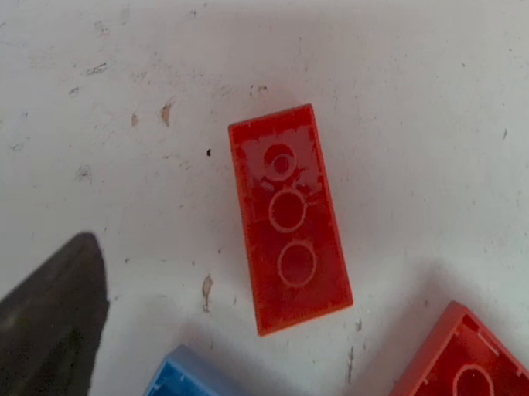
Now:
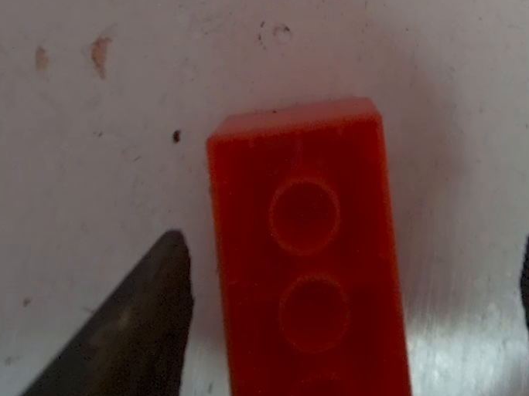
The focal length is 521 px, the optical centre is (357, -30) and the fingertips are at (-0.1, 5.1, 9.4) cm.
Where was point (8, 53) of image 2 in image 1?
[117, 120]
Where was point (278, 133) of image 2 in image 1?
[263, 120]
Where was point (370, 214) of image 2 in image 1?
[312, 158]
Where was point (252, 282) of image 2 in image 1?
[254, 199]
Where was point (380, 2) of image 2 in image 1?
[314, 67]
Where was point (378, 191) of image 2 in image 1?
[315, 145]
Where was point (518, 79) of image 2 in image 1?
[394, 99]
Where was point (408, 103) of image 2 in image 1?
[335, 119]
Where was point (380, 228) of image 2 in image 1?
[318, 165]
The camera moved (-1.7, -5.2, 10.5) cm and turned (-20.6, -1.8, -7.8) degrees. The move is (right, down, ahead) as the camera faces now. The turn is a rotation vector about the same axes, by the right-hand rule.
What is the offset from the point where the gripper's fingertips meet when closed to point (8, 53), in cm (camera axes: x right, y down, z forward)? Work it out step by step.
Match in image 1: (117, 120)
Lens distortion: small, but non-square pixels can throw off triangulation
Estimated depth ≈ 11.3 cm
Right of the camera = (x - centre x) * depth / focal length = (8 - 357) * 11.3 / 521 = -7.6 cm
Down from the camera = (y - centre y) * depth / focal length = (53 - (-30)) * 11.3 / 521 = 1.8 cm
Offset = (right, down, depth) - fingertips = (-7.6, 1.8, 11.3) - (-0.1, 5.1, 9.4) = (-7.5, -3.3, 1.9) cm
Between the fingers? no
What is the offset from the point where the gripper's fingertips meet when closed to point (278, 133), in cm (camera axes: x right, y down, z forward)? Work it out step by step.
Match in image 1: (263, 120)
Lens distortion: small
Without the rotation = (263, 120) rotated by (20.6, 1.8, 7.8) degrees = (276, -84)
Shift in y = -84 - 133 = -217 px
Pixels from centre = -84 - (-30) = -54 px
Depth = (focal length * move down - pixels from centre * move ahead) / shift = (521 * (-5.2) - (-54) * 10.5) / (-217) = (-2709.2 - (-567)) / (-217) = -2142.2 / (-217) = 9.9 cm
Right of the camera ≈ -1.5 cm
Down from the camera ≈ 2.9 cm
Offset = (right, down, depth) - fingertips = (-1.5, 2.9, 9.9) - (-0.1, 5.1, 9.4) = (-1.4, -2.2, 0.5) cm
Between the fingers? maybe
